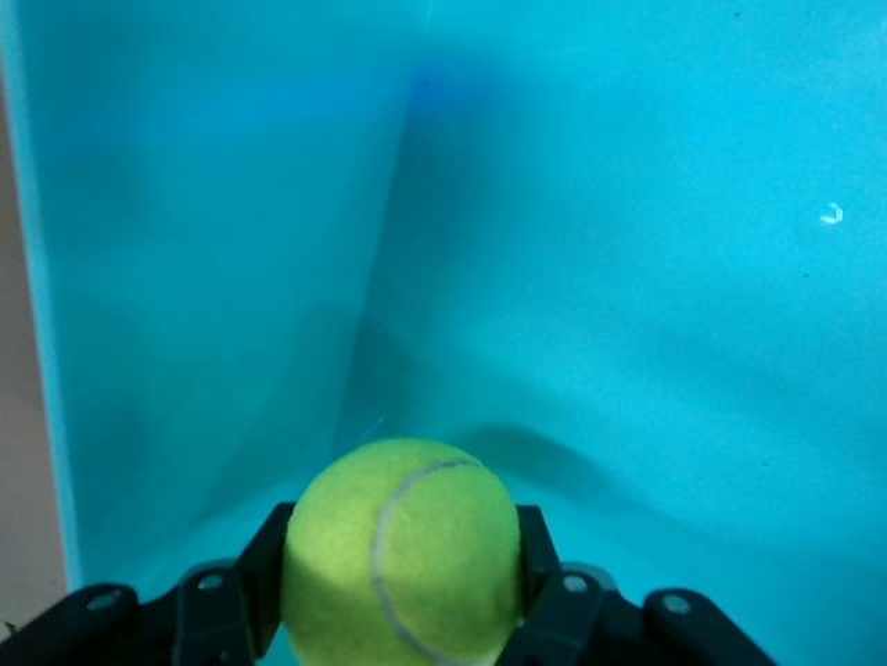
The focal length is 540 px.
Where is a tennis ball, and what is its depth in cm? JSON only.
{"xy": [402, 575], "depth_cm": 11.9}
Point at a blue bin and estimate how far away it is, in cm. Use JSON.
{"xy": [568, 239], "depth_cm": 15.7}
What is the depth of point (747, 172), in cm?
13.4
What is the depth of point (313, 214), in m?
0.142
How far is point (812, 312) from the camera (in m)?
0.139
